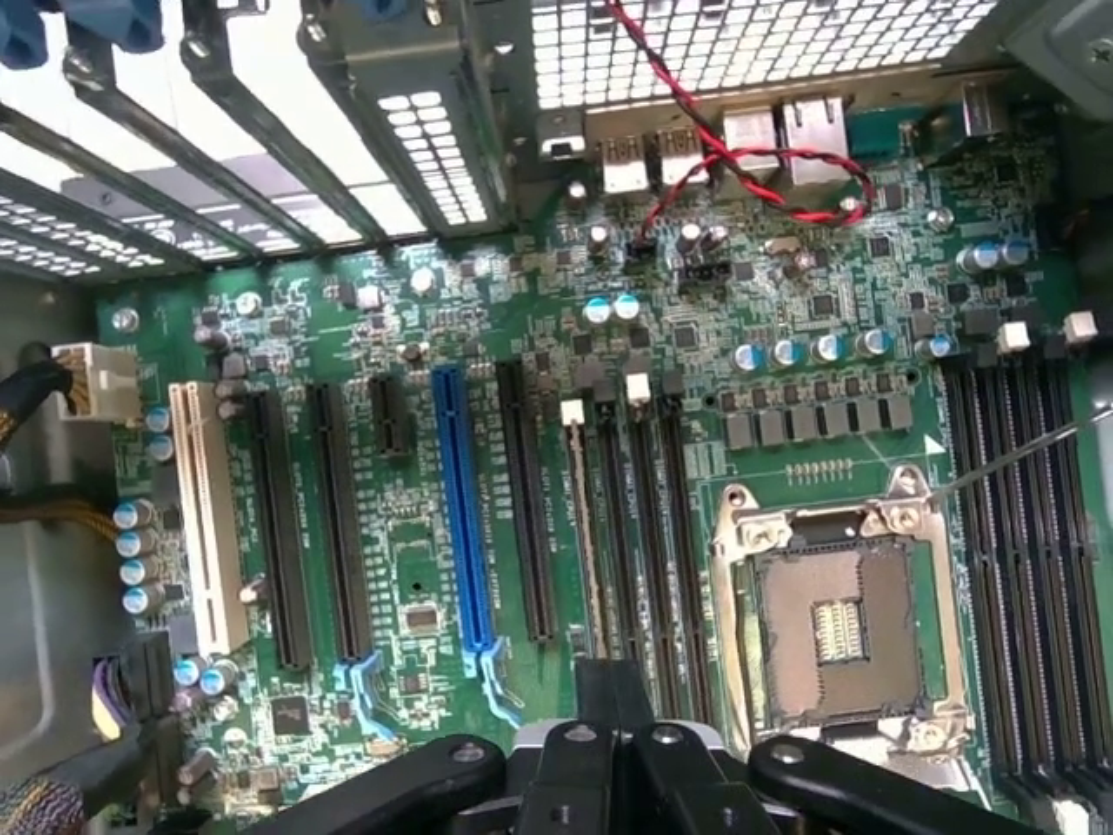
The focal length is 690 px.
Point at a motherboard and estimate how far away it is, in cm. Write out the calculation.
Location: (426, 474)
Edge pixels: (118, 543), (1095, 452)
Apparent size = sqrt((1095 - 118)**2 + (543 - 452)**2) = 981 px
Physical size ~ 31.7 cm
Distance from the camera = focal length * physical size / apparent size = 690 * 31.7 / 981 = 22.3 cm
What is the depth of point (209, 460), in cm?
21.4
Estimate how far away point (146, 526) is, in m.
0.224
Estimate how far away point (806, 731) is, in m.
0.220
